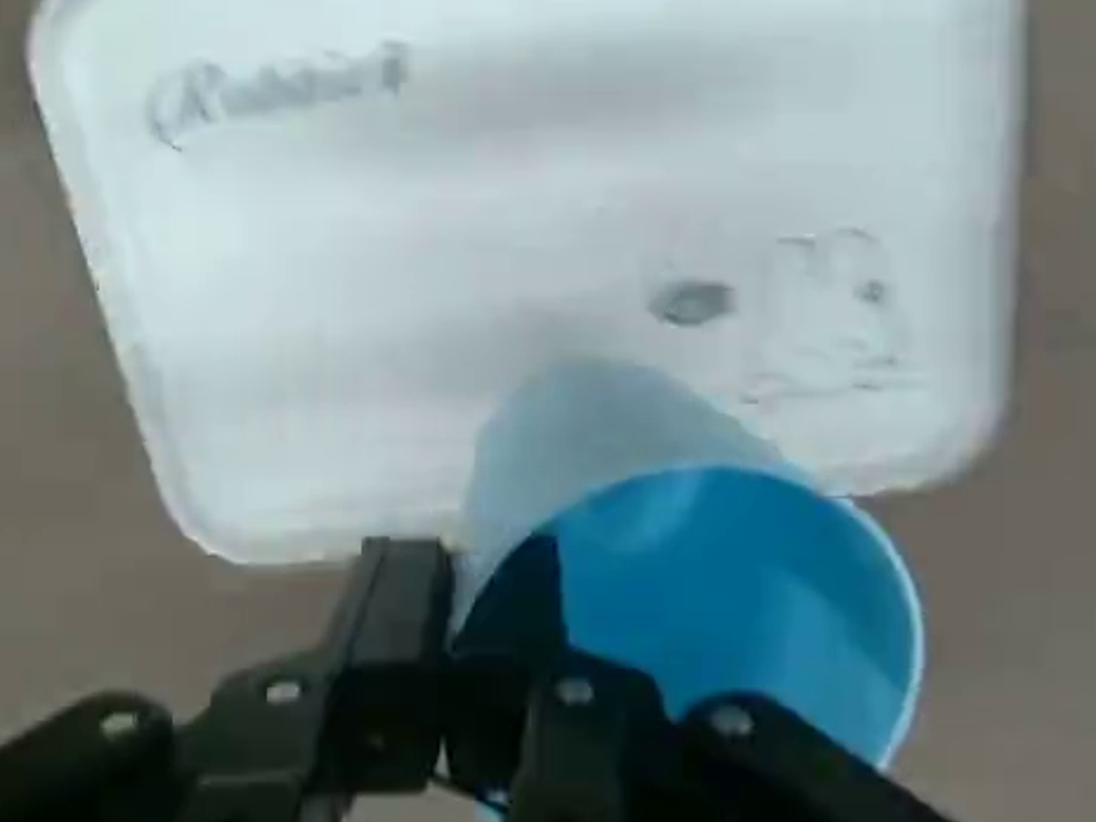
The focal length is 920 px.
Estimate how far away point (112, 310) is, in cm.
32.6
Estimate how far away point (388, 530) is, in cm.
35.7
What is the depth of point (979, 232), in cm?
31.9
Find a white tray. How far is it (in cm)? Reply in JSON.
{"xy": [388, 166], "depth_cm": 31.0}
